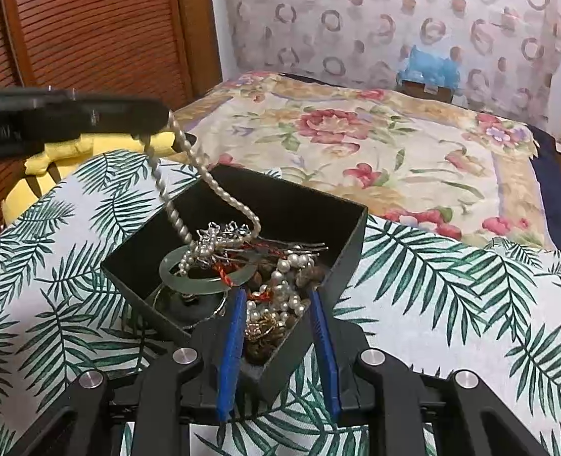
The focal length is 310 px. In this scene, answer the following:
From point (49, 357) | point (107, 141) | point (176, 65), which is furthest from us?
point (176, 65)

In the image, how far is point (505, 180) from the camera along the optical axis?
0.747 metres

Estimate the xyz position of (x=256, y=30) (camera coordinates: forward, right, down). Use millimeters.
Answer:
(1879, -164, -1390)

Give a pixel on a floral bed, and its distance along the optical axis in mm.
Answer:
[371,143], 923 mm

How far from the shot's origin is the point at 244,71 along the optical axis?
2.156 m

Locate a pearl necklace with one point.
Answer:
[235,205]

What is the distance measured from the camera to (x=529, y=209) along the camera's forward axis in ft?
2.137

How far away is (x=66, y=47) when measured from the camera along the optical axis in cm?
68.7

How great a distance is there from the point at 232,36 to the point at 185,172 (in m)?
2.143

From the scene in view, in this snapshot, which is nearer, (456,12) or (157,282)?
(157,282)

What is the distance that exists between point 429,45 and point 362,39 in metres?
0.425

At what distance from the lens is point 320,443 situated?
0.144 metres

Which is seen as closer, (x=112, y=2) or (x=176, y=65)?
(x=112, y=2)

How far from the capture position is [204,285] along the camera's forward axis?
191 mm

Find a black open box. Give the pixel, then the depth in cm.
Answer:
(306,209), 21.8 cm

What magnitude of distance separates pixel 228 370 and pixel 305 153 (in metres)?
0.845

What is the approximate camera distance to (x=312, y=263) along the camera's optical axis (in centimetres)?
19.8

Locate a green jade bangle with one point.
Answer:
(199, 278)

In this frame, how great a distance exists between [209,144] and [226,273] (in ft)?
2.657

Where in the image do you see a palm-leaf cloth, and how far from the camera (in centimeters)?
(456, 284), 20.7 centimeters

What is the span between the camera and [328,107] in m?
1.136

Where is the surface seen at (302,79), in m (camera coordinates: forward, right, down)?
(1.363, 0.108, -0.704)
